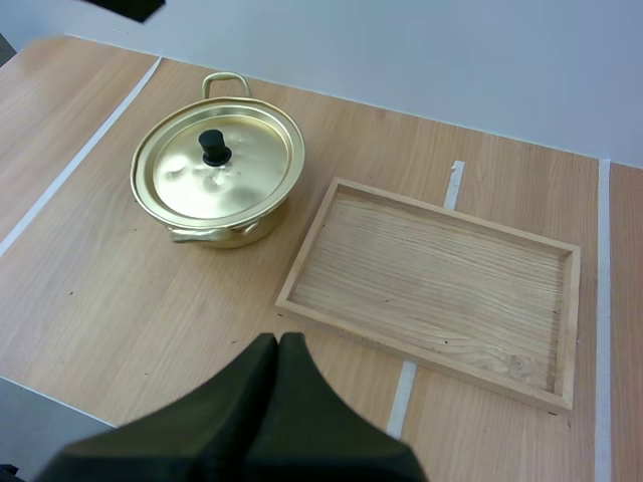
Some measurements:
**What's the real length of the wooden tray at (469, 296), longest dimension?**
Roughly 25.9 cm.

